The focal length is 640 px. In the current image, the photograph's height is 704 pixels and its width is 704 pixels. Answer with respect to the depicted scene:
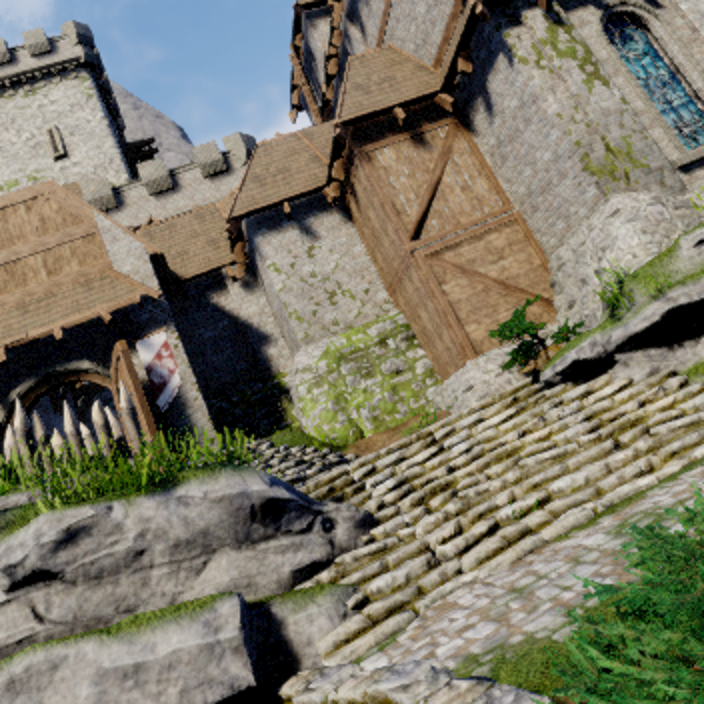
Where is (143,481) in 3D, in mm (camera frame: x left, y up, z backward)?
(2709, -1605, -8665)

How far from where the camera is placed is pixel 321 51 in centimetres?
2335

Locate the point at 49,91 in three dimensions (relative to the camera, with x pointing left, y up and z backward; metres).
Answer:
(19.79, 17.18, -40.10)

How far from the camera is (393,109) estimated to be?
1536 centimetres

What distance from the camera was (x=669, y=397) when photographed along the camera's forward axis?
10298 millimetres

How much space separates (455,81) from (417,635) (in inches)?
523

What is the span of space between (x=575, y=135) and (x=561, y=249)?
2746 millimetres

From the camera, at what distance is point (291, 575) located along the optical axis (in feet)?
29.9

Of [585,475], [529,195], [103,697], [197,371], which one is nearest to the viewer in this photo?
[103,697]

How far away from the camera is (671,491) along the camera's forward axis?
794 cm

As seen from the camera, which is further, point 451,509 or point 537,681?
point 451,509

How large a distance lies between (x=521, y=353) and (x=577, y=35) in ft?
23.6

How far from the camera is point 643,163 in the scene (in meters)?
12.5

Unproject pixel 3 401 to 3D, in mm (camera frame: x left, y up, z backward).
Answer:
(8614, -1091, -16245)

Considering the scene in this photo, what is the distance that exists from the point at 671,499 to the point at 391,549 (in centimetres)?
386

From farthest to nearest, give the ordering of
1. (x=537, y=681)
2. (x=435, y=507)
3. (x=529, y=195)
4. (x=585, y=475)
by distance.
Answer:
(x=529, y=195)
(x=435, y=507)
(x=585, y=475)
(x=537, y=681)

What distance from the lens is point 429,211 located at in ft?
50.0

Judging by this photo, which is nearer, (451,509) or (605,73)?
(451,509)

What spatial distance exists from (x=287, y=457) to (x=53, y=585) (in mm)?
7120

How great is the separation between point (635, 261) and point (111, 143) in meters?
36.7

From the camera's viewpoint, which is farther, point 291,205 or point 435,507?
point 291,205

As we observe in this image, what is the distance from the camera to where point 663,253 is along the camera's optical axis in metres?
11.5

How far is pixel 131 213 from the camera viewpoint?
108 feet
